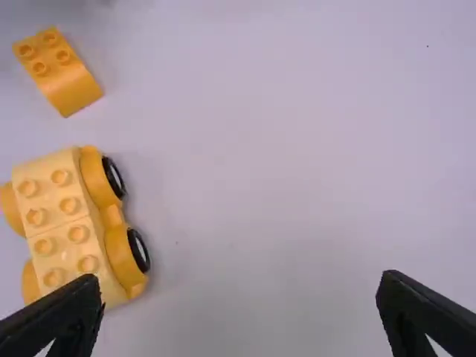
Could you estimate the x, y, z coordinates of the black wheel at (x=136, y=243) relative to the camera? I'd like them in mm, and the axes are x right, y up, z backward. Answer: (-58, -35, -164)
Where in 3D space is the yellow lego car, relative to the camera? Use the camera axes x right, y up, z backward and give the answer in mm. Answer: (-92, -8, -150)
